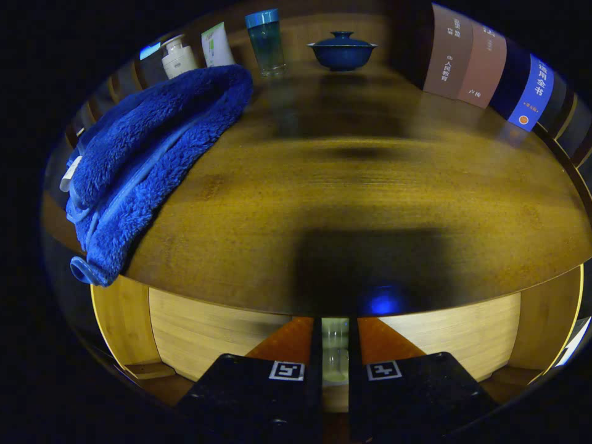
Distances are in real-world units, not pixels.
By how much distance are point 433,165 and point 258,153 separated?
9.3cm

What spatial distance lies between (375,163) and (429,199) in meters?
0.03

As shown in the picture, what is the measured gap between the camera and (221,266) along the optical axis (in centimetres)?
7.9

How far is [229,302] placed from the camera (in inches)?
2.82

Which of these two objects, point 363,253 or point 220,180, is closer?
point 363,253

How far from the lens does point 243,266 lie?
3.04 inches

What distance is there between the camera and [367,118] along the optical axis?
105mm

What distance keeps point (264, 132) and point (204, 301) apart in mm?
109

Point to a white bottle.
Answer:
(177,57)

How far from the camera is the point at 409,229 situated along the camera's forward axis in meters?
0.07

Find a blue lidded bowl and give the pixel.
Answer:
(343, 50)

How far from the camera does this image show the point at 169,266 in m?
0.09

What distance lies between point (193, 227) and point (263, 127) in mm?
81

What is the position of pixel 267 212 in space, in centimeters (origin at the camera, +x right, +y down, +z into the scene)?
(-1.2, -0.5, 8.6)

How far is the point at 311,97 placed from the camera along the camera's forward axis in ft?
0.42

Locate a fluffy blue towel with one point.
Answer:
[147,161]

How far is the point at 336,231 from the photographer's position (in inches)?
3.00

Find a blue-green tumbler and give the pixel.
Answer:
(266, 41)

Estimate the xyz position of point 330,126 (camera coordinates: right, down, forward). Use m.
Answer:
(0.018, -0.065, 0.106)

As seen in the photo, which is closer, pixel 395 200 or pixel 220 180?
pixel 395 200

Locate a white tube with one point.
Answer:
(216, 44)

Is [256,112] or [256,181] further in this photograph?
[256,112]
